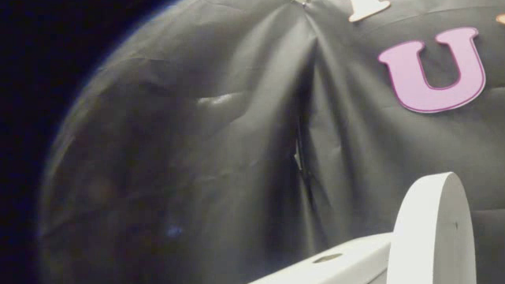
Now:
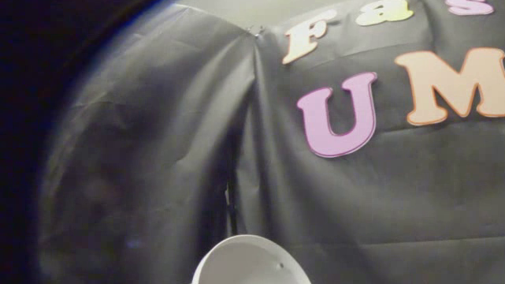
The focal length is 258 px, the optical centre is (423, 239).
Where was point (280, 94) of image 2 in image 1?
[351, 51]
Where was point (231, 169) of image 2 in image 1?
[301, 129]
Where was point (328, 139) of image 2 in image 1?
[425, 93]
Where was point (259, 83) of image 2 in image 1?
[321, 42]
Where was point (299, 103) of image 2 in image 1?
[382, 57]
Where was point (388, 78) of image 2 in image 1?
[488, 35]
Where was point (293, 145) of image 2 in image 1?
[377, 102]
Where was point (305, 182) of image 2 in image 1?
[397, 141]
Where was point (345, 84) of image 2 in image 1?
[440, 38]
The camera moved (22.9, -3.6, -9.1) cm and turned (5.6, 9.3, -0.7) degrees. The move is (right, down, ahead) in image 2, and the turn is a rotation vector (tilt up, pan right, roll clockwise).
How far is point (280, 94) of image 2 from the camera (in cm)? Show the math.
Match in image 1: (351, 51)
Lens distortion: too large to triangulate
Estimated depth ≈ 77.5 cm
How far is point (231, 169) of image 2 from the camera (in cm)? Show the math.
Match in image 1: (301, 129)
Lens distortion: too large to triangulate
Estimated depth ≈ 71.7 cm
